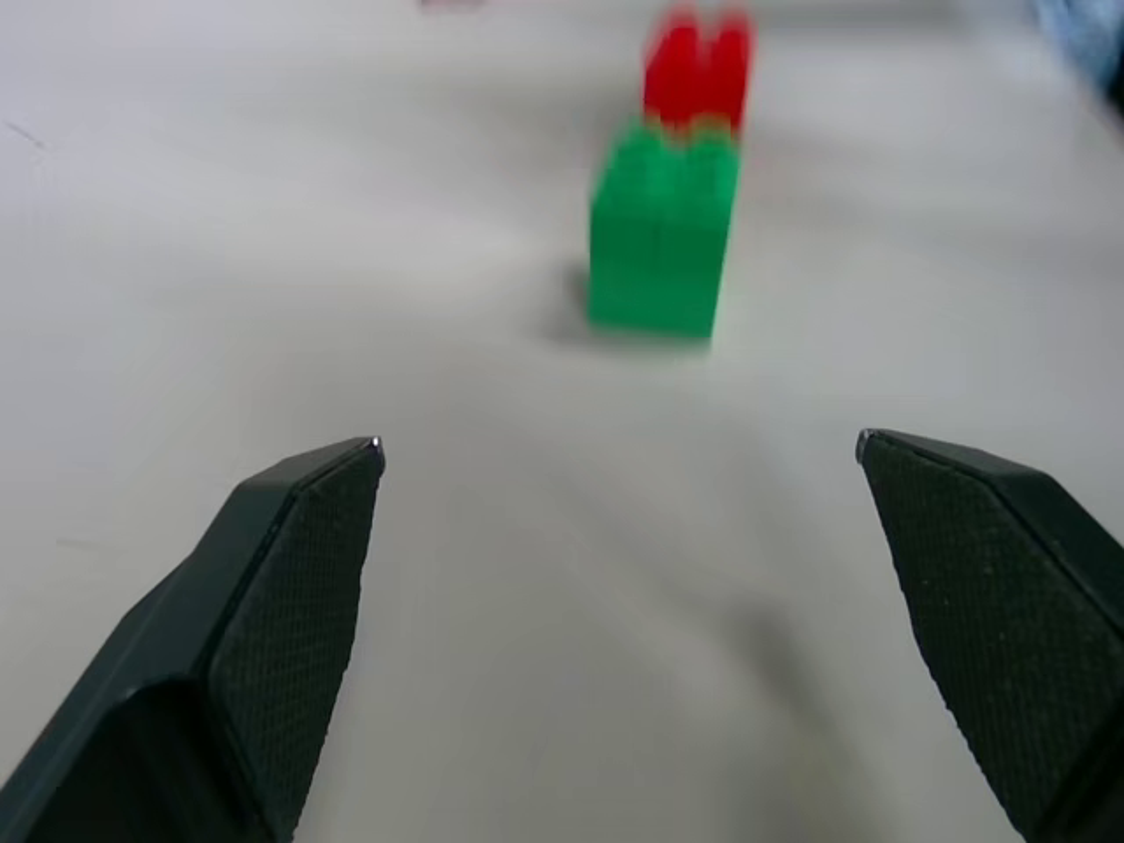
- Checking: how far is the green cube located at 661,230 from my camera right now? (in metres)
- Around 0.155 m.
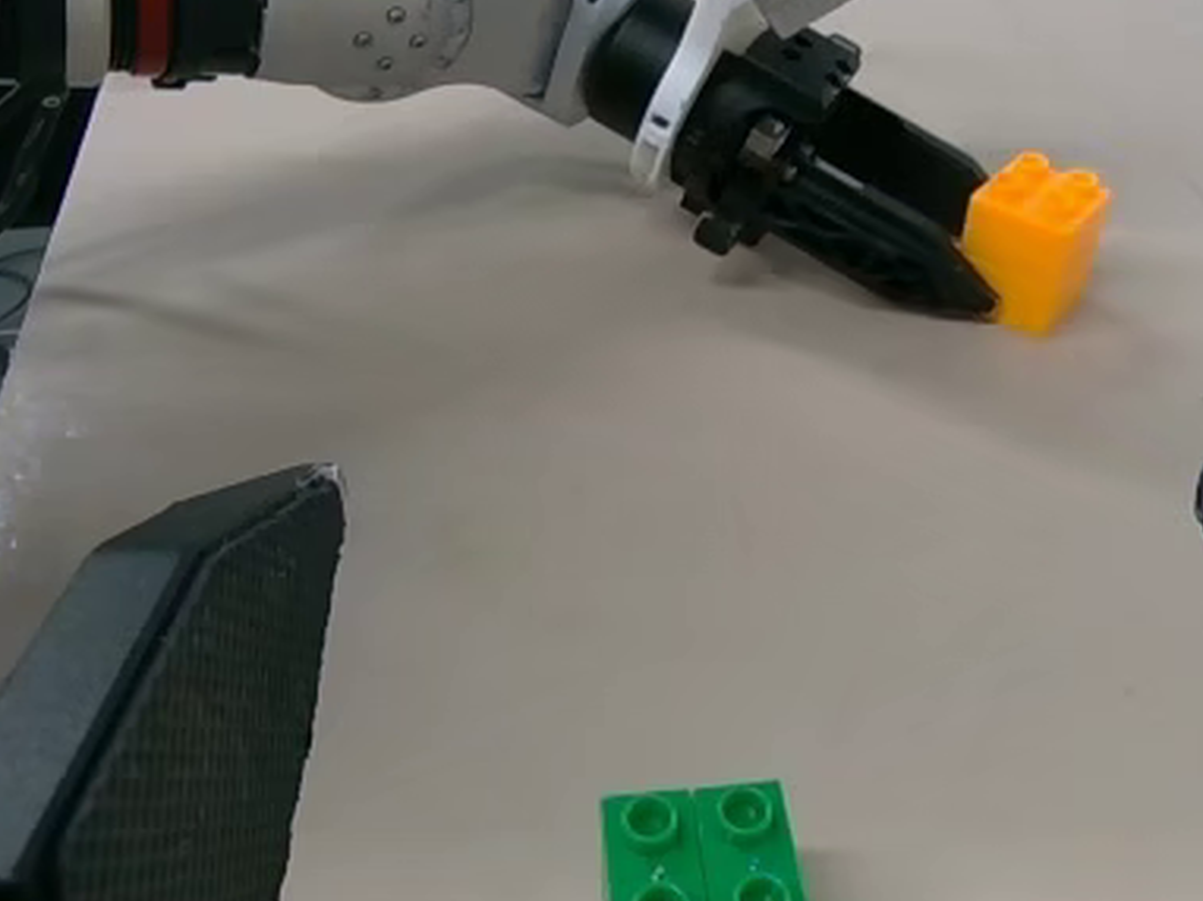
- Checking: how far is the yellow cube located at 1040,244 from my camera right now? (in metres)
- Around 0.347 m.
